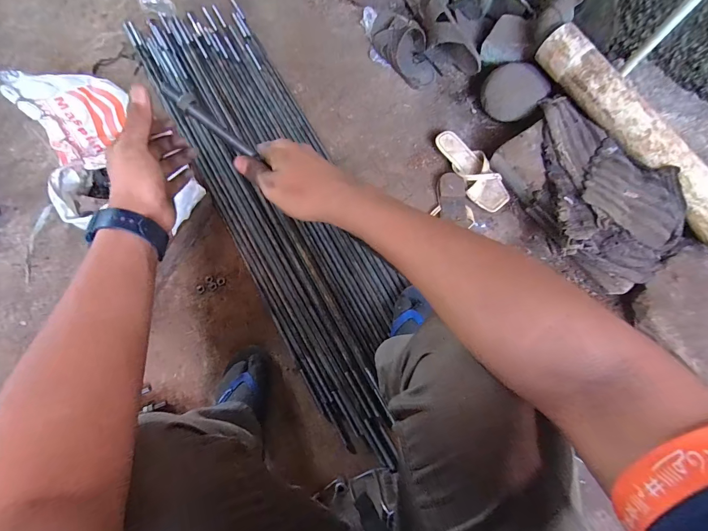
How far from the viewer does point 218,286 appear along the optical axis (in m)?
0.780

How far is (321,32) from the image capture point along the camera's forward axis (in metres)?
1.016

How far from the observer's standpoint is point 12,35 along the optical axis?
3.295 ft

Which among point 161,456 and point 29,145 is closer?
point 161,456

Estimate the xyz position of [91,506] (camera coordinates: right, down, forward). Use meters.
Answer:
(-0.165, 0.151, 0.208)

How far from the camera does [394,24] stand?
951mm

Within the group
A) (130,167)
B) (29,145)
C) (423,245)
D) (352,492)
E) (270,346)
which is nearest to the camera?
(423,245)

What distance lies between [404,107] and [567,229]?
0.529m

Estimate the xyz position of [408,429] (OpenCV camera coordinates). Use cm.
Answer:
(4.9, 14.6, 29.5)

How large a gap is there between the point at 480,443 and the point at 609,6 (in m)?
1.099

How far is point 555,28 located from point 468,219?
0.495m

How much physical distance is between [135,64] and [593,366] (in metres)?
1.250

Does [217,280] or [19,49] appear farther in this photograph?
[19,49]

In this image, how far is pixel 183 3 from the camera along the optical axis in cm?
102.0

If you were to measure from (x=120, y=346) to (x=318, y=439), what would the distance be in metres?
0.527

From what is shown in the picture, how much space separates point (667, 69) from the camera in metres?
0.788

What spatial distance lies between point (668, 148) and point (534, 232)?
310 mm

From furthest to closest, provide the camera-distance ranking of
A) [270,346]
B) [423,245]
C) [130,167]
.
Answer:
[270,346]
[130,167]
[423,245]

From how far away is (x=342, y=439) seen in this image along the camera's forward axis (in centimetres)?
67.7

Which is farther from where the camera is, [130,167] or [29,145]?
[29,145]

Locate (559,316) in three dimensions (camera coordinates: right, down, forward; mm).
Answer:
(123, 31, 198)

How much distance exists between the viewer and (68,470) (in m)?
0.207

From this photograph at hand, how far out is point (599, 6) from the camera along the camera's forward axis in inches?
32.65
